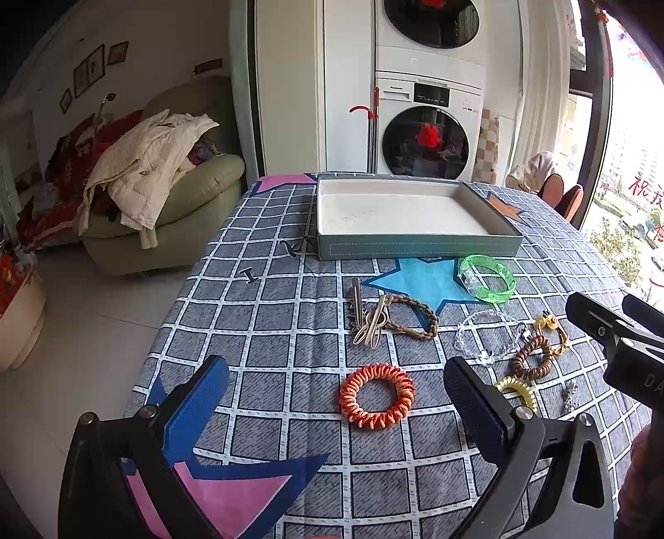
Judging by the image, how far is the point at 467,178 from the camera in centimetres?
127.7

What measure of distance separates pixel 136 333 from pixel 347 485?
3.808ft

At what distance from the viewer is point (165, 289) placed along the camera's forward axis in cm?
106.7

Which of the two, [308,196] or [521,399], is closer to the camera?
[521,399]

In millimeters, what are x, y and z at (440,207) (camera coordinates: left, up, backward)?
(-190, 137, -418)

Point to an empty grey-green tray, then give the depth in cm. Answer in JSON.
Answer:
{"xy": [417, 249], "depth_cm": 29.7}

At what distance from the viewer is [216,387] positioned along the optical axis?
3.75 inches

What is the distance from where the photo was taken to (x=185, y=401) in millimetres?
70

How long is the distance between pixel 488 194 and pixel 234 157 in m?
1.058

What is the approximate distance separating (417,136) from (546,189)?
2.362 ft

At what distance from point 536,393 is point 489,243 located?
20.3 cm

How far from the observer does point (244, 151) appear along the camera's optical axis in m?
1.064

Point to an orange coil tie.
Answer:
(377, 395)

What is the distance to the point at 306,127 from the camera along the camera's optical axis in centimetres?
95.7

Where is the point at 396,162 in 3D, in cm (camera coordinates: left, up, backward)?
(-34.1, 66.4, -126.7)

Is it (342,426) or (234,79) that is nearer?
(342,426)

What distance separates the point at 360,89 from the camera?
104.6 centimetres

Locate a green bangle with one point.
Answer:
(486, 278)

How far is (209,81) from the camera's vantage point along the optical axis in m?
1.001

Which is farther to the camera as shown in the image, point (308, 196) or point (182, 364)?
point (308, 196)
